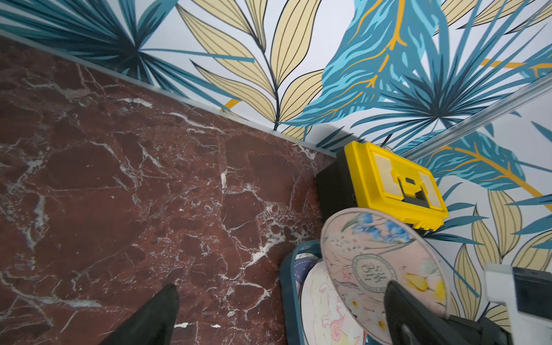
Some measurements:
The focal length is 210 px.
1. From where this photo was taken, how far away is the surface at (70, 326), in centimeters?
25.9 centimeters
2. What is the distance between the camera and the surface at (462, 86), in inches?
21.5 inches
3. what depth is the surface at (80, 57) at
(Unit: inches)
15.6 inches
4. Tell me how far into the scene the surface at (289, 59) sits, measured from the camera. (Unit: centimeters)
44.8 centimeters
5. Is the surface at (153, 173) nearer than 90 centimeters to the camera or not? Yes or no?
yes
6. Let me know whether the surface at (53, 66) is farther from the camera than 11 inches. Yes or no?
yes
